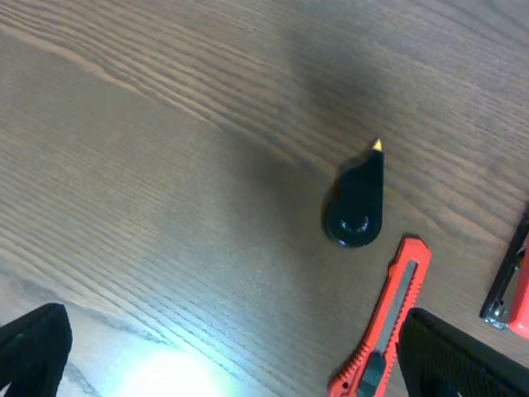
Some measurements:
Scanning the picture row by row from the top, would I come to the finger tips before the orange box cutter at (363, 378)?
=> Yes.
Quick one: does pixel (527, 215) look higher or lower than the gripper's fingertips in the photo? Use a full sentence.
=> Pixel (527, 215) is higher in the photo.
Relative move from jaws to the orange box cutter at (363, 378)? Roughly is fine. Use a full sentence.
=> Your fingertips get to the orange box cutter at (363, 378) if you move the hand 10 centimetres to the right, 17 centimetres down and 11 centimetres forward.
